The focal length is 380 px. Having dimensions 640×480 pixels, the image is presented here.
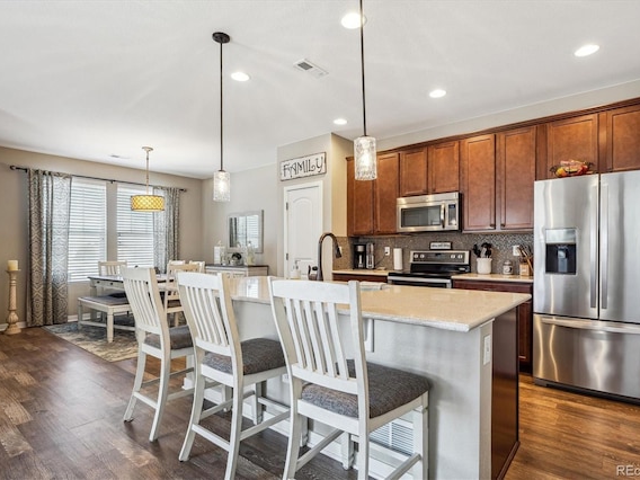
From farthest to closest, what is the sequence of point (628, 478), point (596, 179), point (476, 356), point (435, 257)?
point (435, 257), point (596, 179), point (628, 478), point (476, 356)

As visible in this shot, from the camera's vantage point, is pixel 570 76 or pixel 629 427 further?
pixel 570 76

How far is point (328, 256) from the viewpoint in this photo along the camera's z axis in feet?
15.9

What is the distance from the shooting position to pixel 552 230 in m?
3.17

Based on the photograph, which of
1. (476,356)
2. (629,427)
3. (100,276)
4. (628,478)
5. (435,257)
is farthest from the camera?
(100,276)

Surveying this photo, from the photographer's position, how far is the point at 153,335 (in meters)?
2.61

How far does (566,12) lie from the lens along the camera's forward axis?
230 cm

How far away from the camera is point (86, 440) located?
7.76 ft

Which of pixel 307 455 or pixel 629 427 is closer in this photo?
pixel 307 455

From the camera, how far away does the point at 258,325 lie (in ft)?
8.46

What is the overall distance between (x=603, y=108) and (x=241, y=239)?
5583mm

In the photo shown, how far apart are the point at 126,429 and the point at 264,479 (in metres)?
1.11

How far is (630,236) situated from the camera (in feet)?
9.18

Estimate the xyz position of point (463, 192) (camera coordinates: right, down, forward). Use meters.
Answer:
(1.58, -0.53, 4.12)

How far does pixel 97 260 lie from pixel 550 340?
21.4 ft

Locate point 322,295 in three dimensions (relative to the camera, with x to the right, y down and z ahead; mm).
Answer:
(11, 206, 1398)

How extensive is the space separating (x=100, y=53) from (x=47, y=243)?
4.07 meters

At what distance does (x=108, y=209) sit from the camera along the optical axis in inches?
257

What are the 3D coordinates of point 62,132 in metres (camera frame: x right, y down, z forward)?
(-3.21, -1.34, 4.80)

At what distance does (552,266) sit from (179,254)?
6389 millimetres

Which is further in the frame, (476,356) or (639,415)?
(639,415)

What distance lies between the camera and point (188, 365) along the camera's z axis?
3.17m

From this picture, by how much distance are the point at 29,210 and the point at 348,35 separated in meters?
5.44
